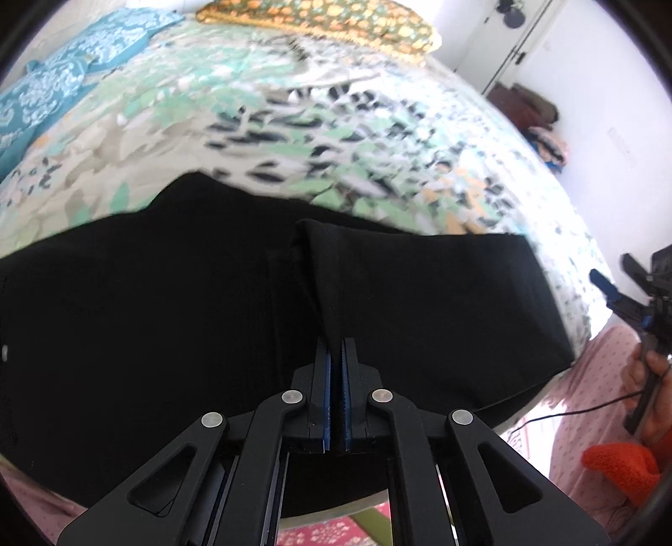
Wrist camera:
Depth reading at the spot at (439, 123)? (Unit: cm) Answer: 45.3 centimeters
Straight-line distance, the black pants at (167, 318) to the spot at (111, 235)? (Unit: cm) Answer: 9.2 centimeters
What is the distance between the camera and the spot at (361, 290)? (Unit: cm) Answer: 18.5 centimeters
